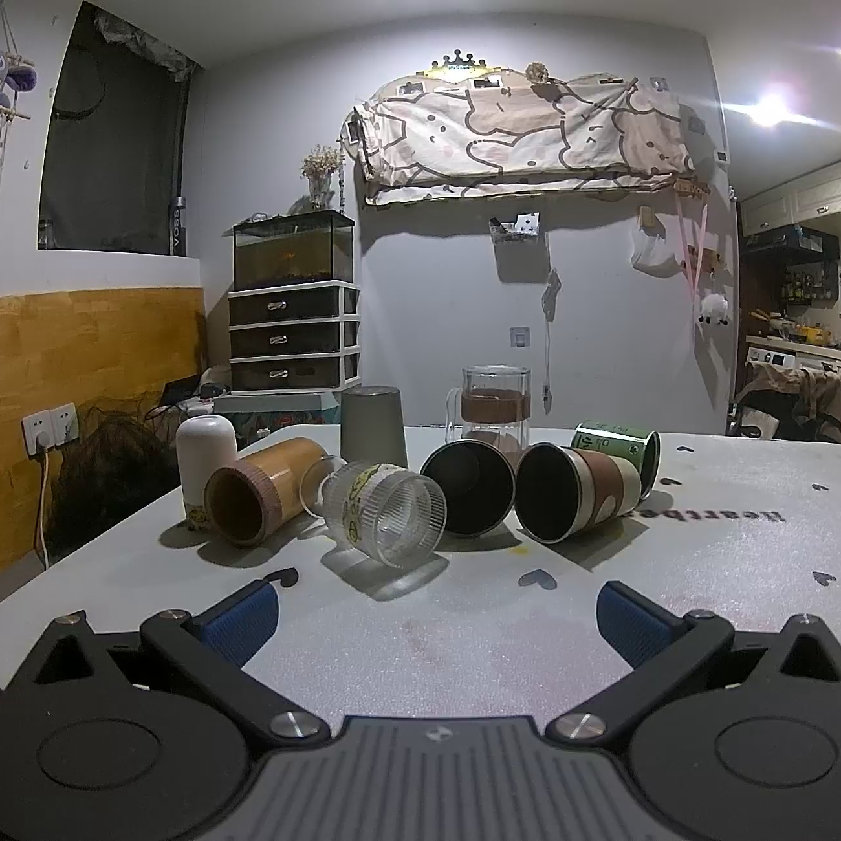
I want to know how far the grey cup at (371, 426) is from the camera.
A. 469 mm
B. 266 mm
A
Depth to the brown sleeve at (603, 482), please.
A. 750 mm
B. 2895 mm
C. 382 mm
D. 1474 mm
C
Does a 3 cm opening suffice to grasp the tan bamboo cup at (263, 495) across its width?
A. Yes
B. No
B
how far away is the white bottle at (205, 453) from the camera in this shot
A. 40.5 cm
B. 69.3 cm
A
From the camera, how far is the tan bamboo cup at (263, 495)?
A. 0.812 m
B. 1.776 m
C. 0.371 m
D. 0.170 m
C
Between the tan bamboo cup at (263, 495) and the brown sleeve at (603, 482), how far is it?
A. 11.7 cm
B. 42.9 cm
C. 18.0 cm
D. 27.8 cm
D
